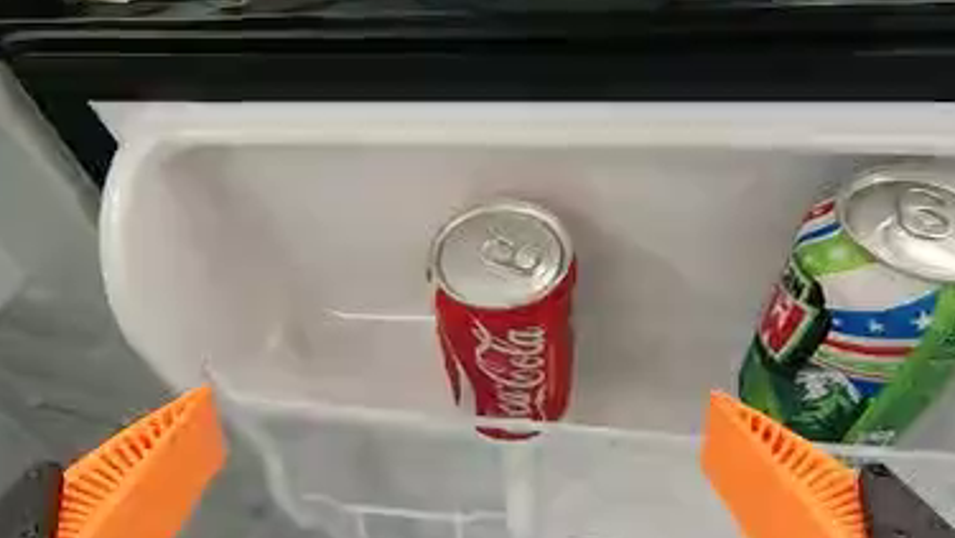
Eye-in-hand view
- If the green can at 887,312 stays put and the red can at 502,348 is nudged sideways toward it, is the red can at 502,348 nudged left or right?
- Right
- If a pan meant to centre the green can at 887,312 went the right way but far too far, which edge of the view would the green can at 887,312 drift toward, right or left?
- Left
